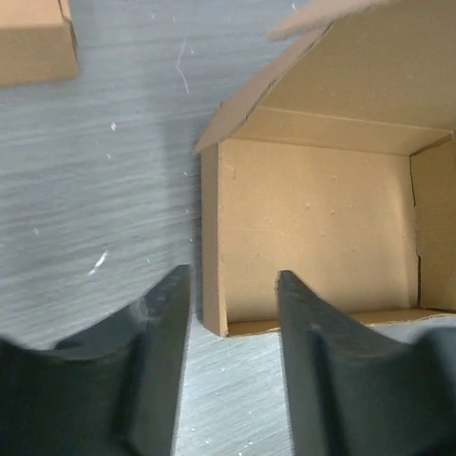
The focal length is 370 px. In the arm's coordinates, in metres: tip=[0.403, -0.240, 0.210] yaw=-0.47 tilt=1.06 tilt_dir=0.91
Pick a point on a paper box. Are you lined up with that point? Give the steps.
Paper box: at (312, 237)
Going straight down, the gripper lands at: (161, 278)
Error right in the picture: about 0.151 m
Error up in the picture: about 0.044 m
Picture right, in the arm's axes = (cos(yaw), sin(yaw)) = (cos(-0.47), sin(-0.47)) = (0.892, -0.453)
Picture up, in the arm's axes = (-sin(yaw), cos(yaw)) = (0.453, 0.892)
Move = error right * picture right + error up * picture up = 0.151 * (0.892, -0.453) + 0.044 * (0.453, 0.892) = (0.155, -0.029) m
Target = tip + move = (0.403, -0.240) + (0.155, -0.029) = (0.558, -0.269) m
Distance to move = sqrt(0.155^2 + (-0.029)^2) = 0.158 m
Lined up (within 0.02 m)? 0.158 >= 0.02, so no
